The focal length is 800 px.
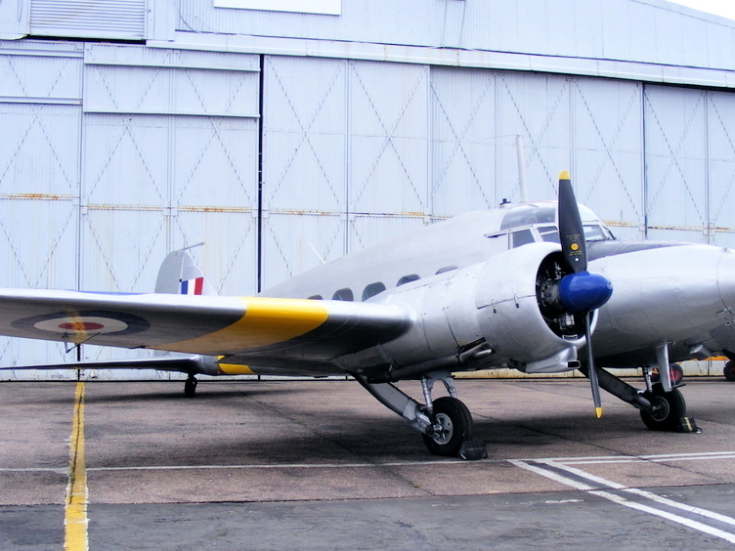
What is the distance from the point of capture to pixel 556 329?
8489 millimetres

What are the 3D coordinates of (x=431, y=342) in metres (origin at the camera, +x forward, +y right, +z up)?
(8.93, 0.72, -0.76)

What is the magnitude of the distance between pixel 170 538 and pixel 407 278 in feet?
18.5

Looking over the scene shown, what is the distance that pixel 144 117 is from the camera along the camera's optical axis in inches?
936

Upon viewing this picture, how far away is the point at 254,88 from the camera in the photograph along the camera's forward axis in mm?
24107

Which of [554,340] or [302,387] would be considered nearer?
[554,340]

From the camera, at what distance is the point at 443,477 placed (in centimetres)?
800

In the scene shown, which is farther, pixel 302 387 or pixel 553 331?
pixel 302 387

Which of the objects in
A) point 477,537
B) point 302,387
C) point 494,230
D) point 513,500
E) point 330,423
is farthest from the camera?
point 302,387

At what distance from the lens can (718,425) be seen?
490 inches

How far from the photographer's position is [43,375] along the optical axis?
22814 millimetres

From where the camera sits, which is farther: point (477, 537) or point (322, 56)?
point (322, 56)

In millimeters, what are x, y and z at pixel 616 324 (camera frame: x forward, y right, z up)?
(10056, 3190, -632)

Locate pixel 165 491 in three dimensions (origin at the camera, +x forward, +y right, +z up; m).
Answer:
(7.32, -1.85, -1.99)

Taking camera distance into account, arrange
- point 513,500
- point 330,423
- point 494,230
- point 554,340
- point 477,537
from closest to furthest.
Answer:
1. point 477,537
2. point 513,500
3. point 554,340
4. point 494,230
5. point 330,423

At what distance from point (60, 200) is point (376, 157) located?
30.3 feet

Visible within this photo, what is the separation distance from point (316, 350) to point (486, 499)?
145 inches

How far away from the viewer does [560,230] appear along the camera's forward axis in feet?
28.2

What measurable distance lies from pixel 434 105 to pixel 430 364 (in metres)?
17.1

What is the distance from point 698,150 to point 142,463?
23303 millimetres

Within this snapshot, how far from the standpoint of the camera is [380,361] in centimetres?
973

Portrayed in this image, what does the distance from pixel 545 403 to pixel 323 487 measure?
32.4 feet

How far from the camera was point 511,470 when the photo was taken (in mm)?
8364
